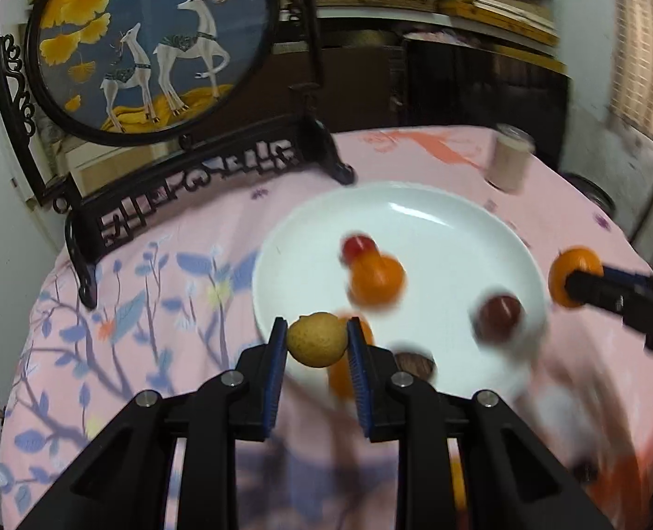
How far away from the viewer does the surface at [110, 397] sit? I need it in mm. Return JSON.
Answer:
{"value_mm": 176}
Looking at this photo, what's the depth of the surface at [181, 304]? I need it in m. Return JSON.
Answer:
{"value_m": 0.245}
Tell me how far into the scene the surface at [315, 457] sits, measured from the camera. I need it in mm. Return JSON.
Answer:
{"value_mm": 156}
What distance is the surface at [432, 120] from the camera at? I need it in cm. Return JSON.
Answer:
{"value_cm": 96.0}
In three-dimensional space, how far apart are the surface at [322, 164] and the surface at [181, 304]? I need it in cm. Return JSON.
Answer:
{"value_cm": 27.8}
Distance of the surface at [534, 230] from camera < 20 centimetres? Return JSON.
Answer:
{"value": false}
